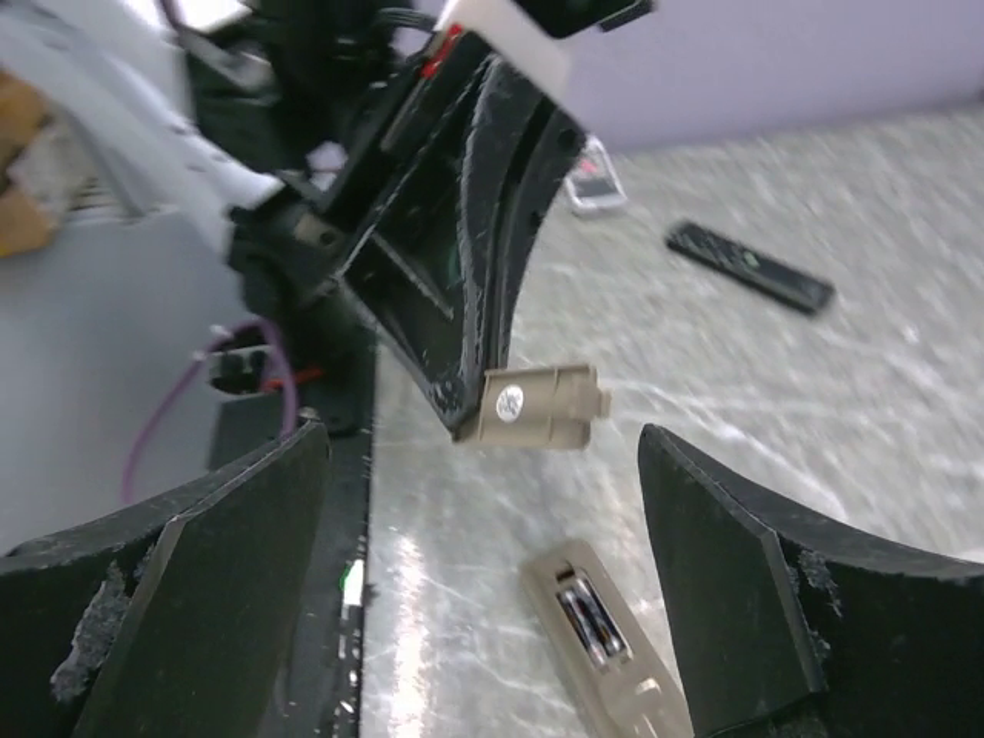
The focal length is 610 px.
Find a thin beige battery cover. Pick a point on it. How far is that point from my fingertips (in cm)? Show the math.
Where the fingertips would meet: at (481, 441), depth ≈ 14.9 cm
Thin beige battery cover: at (540, 408), depth ≈ 17.3 cm
Ahead = object depth - fingertip depth = 17.3 - 14.9 = 2.4 cm
Right of the fingertips ≈ 1.6 cm
Down from the fingertips ≈ -0.6 cm
Total distance = √(ahead² + right² + down²) = √(2.4² + 1.6² + (-0.6)²) = 2.9 cm
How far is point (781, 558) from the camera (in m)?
0.07
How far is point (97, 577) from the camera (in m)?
0.07
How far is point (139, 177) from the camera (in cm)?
68.2
